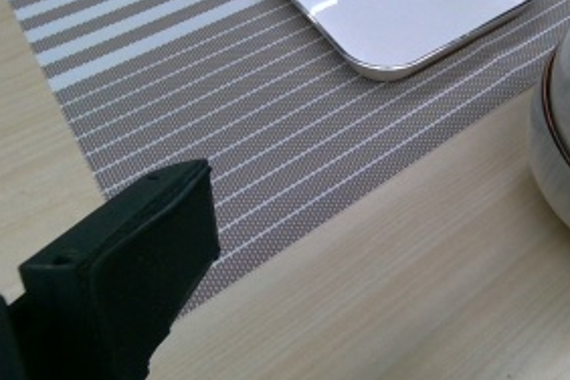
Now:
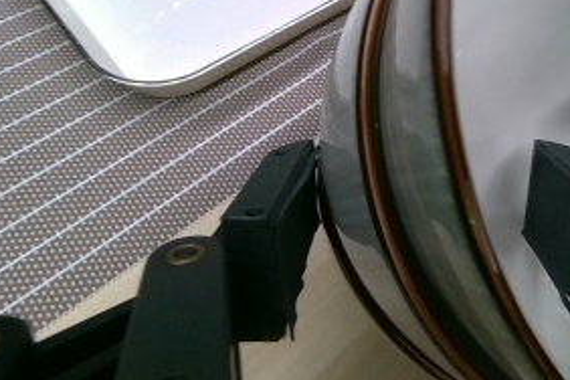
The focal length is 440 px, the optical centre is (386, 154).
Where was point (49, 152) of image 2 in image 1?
[312, 113]
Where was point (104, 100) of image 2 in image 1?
[340, 81]
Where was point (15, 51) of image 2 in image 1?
[279, 48]
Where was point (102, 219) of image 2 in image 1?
[352, 157]
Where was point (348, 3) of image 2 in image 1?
[505, 17]
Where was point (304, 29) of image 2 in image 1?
[475, 35]
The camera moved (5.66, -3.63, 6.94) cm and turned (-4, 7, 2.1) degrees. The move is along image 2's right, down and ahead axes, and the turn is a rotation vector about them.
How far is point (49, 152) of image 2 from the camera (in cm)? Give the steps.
Match in image 1: (312, 113)
Lens distortion: small
Without the rotation = (312, 113) rotated by (4, -7, -2.1) degrees = (252, 84)
Parallax in x = 252 - 49 = 203 px
Pixels from centre = 252 - 386 = -134 px
Depth = (focal length × move right - pixels from centre × move ahead) / parallax = (440 × 5.66 - (-134) × 6.94) / 203 = (2490.4 - (-929.96)) / 203 = 3420.36 / 203 = 16.8 cm
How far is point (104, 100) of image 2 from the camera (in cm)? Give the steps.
Match in image 1: (340, 81)
Lens distortion: small
Without the rotation = (340, 81) rotated by (4, -7, -2.1) degrees = (280, 50)
Parallax in x = 280 - 104 = 176 px
Pixels from centre = 280 - 386 = -106 px
Depth = (focal length × move right - pixels from centre × move ahead) / parallax = (440 × 5.66 - (-106) × 6.94) / 176 = (2490.4 - (-735.64)) / 176 = 3226.04 / 176 = 18.3 cm
